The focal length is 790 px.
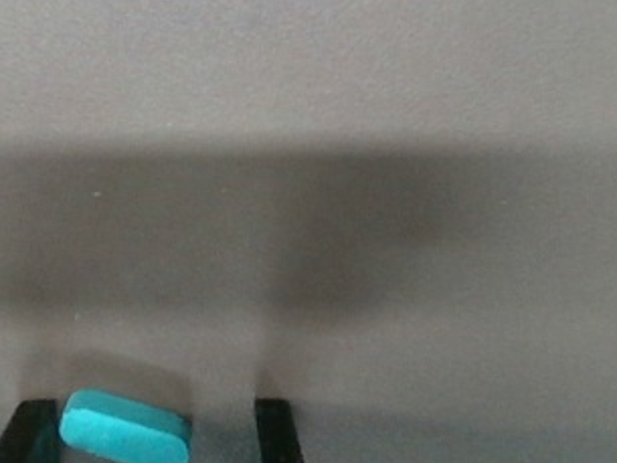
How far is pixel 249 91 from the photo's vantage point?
141mm

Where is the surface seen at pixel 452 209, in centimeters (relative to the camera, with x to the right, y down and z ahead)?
(2.6, -0.5, 15.2)

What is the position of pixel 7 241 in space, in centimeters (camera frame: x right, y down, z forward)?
(-5.7, 0.2, 14.3)

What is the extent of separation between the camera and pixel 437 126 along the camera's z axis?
147mm

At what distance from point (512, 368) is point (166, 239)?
0.07 m

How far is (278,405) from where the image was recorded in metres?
0.16

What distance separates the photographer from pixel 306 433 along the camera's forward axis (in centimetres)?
16.2

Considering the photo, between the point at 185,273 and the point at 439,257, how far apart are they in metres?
0.05

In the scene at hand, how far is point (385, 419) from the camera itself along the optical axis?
16.3 centimetres

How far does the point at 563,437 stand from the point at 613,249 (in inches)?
1.56

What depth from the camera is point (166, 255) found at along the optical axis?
14.8cm

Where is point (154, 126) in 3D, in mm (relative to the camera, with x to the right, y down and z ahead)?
(-28, -19, 140)

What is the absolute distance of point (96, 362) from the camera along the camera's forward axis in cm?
15.2

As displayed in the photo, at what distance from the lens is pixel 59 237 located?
14.4cm

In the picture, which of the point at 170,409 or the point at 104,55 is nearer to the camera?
the point at 104,55

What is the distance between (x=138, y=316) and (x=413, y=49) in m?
0.07

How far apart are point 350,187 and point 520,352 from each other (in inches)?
1.88

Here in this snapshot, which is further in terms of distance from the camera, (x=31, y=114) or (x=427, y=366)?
(x=427, y=366)

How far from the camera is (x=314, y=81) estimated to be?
14.2 cm

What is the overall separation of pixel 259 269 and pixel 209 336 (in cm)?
1.7

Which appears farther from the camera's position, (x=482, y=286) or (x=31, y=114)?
(x=482, y=286)
